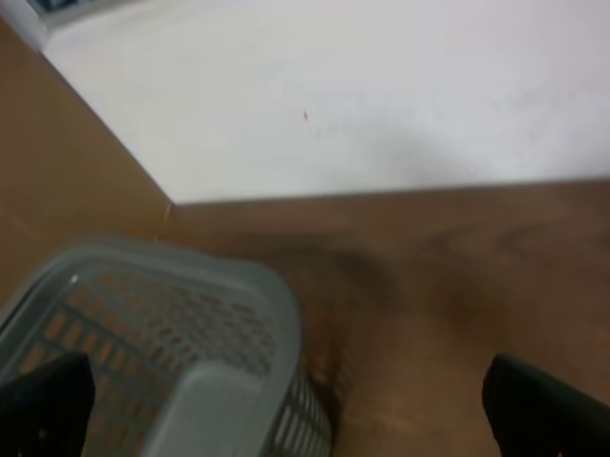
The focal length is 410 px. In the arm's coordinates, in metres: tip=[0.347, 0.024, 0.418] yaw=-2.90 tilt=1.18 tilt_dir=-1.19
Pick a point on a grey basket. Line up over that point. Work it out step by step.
Grey basket: at (178, 316)
Where the gripper would land: below the picture
Offset right in the picture ≈ -0.215 m
Offset up in the picture ≈ 0.186 m
Picture right, in the arm's axes = (cos(yaw), sin(yaw)) = (cos(-2.90), sin(-2.90)) = (-0.971, -0.239)
Picture up, in the arm's axes = (-sin(yaw), cos(yaw)) = (0.239, -0.971)
Move = offset right × picture right + offset up × picture up = -0.215 × (-0.971, -0.239) + 0.186 × (0.239, -0.971) = (0.253, -0.129) m
Target = tip + move = (0.347, 0.024) + (0.253, -0.129) = (0.600, -0.105) m
Distance to move = √(0.253² + (-0.129)²) = 0.284 m
Lined up before the move (within 0.02 m)? 0.284 ≥ 0.02, so no
